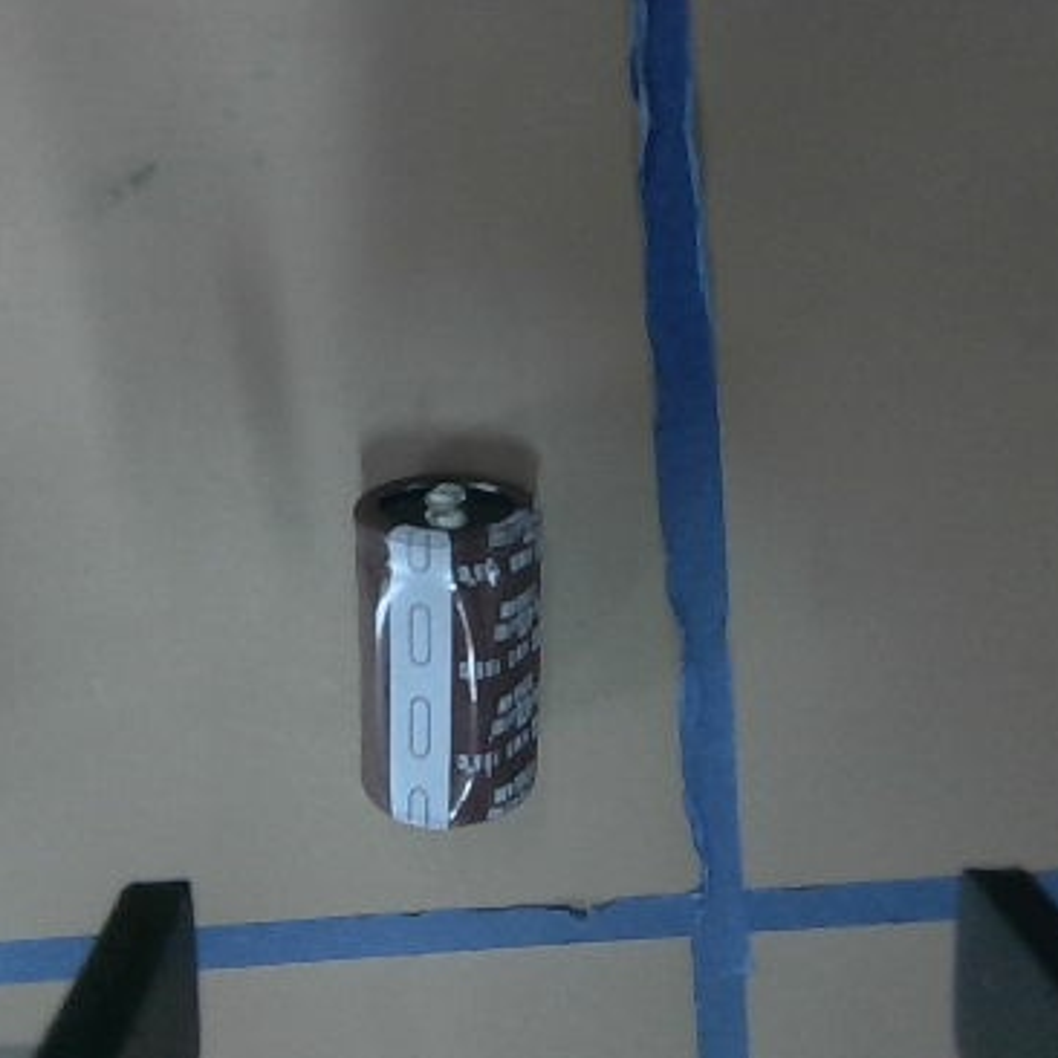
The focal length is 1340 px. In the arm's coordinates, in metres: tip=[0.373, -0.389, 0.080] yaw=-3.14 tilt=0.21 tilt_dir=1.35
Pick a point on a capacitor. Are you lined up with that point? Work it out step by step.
Capacitor: pixel (455, 651)
Where the gripper would land: (552, 624)
Gap right in the image ≈ -0.016 m
Gap up in the image ≈ 0.010 m, ignoring height (the point only appears below the landing spot because of the viewpoint)
Image right, in the arm's axes = (cos(yaw), sin(yaw)) = (cos(-3.14), sin(-3.14)) = (-1.000, -0.002)
Image up, in the arm's axes = (-sin(yaw), cos(yaw)) = (0.002, -1.000)
Move = gap right × image right + gap up × image up = -0.016 × (-1.000, -0.002) + 0.010 × (0.002, -1.000) = (0.016, -0.010) m
Target = tip + move = (0.373, -0.389) + (0.016, -0.010) = (0.389, -0.399) m
Length of the move = √(0.016² + (-0.010)²) = 0.019 m
Lined up (within 0.02 m)? 0.019 < 0.02, so yes
